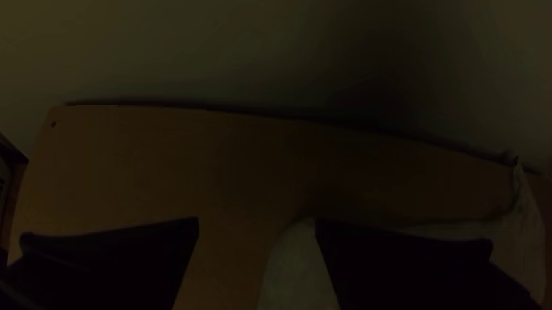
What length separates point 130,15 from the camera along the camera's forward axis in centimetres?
13.6

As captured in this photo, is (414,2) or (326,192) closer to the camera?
(414,2)

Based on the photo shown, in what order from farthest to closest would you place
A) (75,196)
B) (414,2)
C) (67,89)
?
(67,89)
(75,196)
(414,2)

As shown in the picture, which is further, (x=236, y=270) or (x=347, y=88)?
(x=347, y=88)

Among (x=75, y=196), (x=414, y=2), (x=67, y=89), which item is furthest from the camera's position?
(x=67, y=89)

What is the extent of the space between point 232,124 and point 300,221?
0.340 ft

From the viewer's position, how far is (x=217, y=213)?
17.1 cm

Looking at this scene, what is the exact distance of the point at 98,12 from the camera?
124 mm

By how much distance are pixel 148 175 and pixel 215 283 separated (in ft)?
0.337

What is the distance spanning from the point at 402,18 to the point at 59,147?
34.2 centimetres

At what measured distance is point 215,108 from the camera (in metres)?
0.241

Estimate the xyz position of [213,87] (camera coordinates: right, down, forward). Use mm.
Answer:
(-60, -67, 218)

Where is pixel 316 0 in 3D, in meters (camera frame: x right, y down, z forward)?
(0.031, -0.109, 0.138)

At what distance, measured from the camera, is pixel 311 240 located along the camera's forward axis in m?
0.171

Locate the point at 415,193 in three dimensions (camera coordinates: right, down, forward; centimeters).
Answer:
(14.2, 3.7, 20.6)

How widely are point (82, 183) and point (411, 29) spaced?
0.314 metres

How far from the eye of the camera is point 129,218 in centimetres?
15.7

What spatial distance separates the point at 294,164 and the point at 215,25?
5.18 inches

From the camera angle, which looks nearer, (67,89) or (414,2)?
(414,2)

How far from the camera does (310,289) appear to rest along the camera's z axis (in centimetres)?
15.4

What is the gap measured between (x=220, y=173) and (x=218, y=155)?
17 millimetres

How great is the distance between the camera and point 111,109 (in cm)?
19.9

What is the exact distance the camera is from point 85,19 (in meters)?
0.126
